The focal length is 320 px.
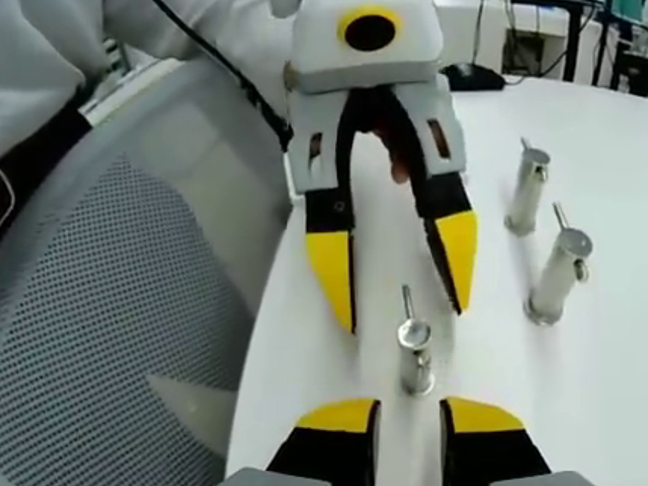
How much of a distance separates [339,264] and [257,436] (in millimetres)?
110

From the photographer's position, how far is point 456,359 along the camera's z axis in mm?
158

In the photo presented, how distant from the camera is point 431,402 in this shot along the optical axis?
5.76 inches

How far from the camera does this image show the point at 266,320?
21.0 centimetres

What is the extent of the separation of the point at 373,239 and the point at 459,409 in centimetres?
15.9

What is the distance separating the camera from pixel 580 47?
3.839ft

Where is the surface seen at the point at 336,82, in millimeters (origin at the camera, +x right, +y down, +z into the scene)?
(3, -84, 154)

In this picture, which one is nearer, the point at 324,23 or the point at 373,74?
the point at 324,23

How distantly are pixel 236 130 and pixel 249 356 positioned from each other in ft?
0.654

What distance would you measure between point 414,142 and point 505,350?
12.7 cm

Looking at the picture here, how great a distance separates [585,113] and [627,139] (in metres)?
0.076

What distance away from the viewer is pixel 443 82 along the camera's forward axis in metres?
0.152

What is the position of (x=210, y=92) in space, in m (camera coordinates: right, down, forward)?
(-0.109, -0.134, 0.256)

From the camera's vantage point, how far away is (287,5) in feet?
0.425

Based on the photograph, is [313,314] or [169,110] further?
[169,110]

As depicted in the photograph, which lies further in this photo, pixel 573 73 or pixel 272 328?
pixel 573 73

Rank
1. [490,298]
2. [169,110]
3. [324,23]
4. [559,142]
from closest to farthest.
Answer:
[324,23]
[490,298]
[169,110]
[559,142]

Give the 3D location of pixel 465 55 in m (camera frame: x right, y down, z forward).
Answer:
(0.773, -1.149, 1.539)

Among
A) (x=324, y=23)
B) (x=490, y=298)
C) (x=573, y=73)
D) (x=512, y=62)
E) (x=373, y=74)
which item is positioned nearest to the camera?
(x=324, y=23)

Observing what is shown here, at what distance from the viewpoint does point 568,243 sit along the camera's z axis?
118 millimetres

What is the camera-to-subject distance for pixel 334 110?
16.1 cm

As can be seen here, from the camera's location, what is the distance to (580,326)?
0.471ft

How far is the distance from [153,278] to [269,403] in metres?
0.116
